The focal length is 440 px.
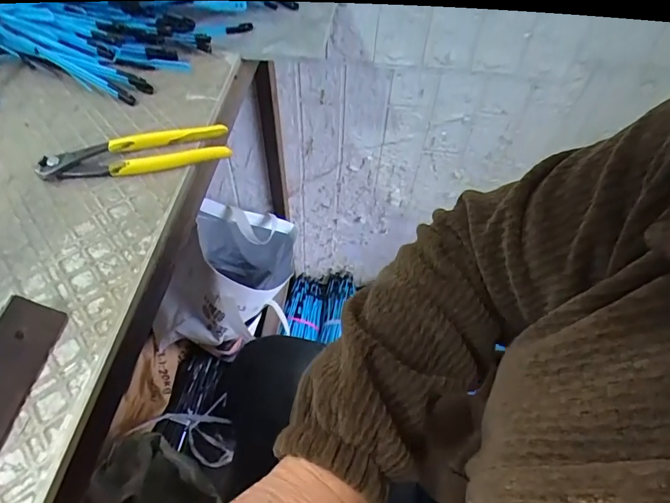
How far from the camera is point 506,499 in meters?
0.191

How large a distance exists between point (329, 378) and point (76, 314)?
196 mm

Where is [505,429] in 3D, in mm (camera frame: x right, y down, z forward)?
(83, 87, 214)

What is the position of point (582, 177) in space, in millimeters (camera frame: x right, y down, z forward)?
(132, -40, 235)

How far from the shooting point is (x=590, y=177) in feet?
0.752

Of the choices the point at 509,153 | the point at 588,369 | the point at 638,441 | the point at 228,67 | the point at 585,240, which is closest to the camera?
the point at 638,441

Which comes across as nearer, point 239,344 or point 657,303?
point 657,303

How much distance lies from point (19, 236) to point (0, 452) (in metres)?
0.176

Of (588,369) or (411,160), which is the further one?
(411,160)

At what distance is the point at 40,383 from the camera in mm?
282

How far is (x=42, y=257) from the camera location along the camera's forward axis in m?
0.345

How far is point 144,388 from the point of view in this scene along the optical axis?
1.003m

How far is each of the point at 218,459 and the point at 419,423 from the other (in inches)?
34.93

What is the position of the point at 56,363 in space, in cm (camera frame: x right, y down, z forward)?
(-18.4, 7.4, 28.9)

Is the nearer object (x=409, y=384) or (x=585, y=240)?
(x=585, y=240)

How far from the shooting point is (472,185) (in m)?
0.885

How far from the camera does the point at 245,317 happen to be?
0.845 metres

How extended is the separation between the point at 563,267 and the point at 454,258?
6.8cm

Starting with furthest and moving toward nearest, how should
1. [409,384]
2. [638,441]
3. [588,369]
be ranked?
[409,384] > [588,369] > [638,441]

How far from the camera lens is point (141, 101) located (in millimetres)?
484

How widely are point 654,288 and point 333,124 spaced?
77.9 centimetres

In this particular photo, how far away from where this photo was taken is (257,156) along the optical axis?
97.4cm

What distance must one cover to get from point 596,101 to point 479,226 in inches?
24.18
